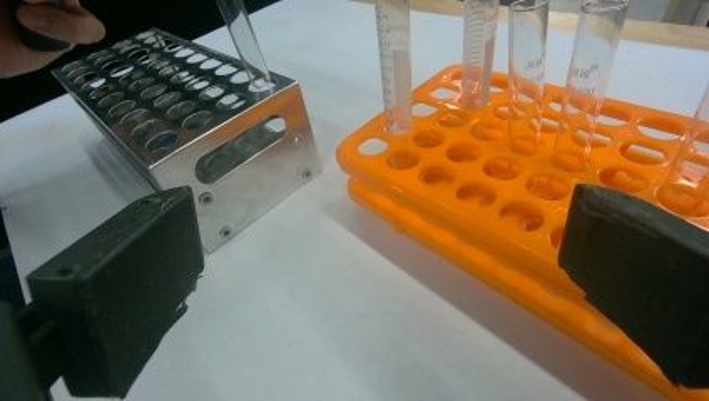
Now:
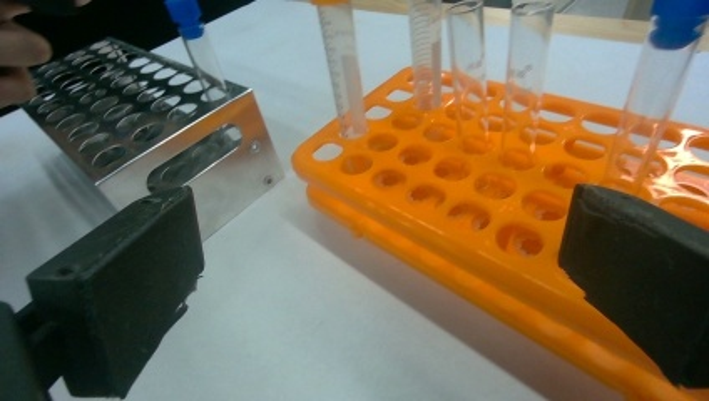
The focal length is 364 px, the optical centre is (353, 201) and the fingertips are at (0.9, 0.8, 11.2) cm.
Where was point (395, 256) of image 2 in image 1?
[437, 253]
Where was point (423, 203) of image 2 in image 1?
[472, 200]
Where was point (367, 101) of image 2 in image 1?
[413, 97]
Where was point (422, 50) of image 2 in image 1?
[472, 49]
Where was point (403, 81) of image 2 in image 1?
[448, 79]
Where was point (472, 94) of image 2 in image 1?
[522, 94]
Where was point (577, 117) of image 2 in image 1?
[633, 121]
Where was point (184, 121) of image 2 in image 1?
[231, 111]
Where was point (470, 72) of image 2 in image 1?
[528, 71]
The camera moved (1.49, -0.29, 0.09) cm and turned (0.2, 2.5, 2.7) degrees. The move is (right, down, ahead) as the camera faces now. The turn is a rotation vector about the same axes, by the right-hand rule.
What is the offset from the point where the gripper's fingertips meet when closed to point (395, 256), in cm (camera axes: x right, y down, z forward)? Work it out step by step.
In image 1: (437, 253)
Lens distortion: small
Corrected for the turn = (437, 253) rotated by (-0.2, -2.5, -2.7) degrees = (423, 250)
Disparity in x = 423 - 395 = 28 px
Pixels from centre = 423 - 353 = 70 px
Depth = (focal length * move right - pixels from centre * move ahead) / disparity = (364 * 1.49 - 70 * 0.09) / 28 = (542.36 - 6.3) / 28 = 536.06 / 28 = 19.1 cm
Right of the camera = (x - centre x) * depth / focal length = (395 - 353) * 19.1 / 364 = 2.2 cm
Down from the camera = (y - centre y) * depth / focal length = (256 - 201) * 19.1 / 364 = 2.9 cm
From the fingertips = (right, down, depth) - fingertips = (2.2, 2.9, 19.1) - (0.9, 0.8, 11.2) = (1.3, 2.1, 7.9) cm
Would closing now pinch that exact spot? no
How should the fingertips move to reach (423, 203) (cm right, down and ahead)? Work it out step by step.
In image 1: (472, 200)
Lens distortion: small
Corrected for the turn = (472, 200) rotated by (-0.2, -2.5, -2.7) degrees = (455, 196)
Disparity in x = 455 - 423 = 32 px
Pixels from centre = 455 - 353 = 102 px
Depth = (focal length * move right - pixels from centre * move ahead) / disparity = (364 * 1.49 - 102 * 0.09) / 32 = (542.36 - 9.18) / 32 = 533.18 / 32 = 16.7 cm
Right of the camera = (x - centre x) * depth / focal length = (423 - 353) * 16.7 / 364 = 3.2 cm
Down from the camera = (y - centre y) * depth / focal length = (203 - 201) * 16.7 / 364 = 0.1 cm
From the fingertips = (right, down, depth) - fingertips = (3.2, 0.1, 16.7) - (0.9, 0.8, 11.2) = (2.3, -0.7, 5.5) cm
Would closing now pinch that exact spot? no
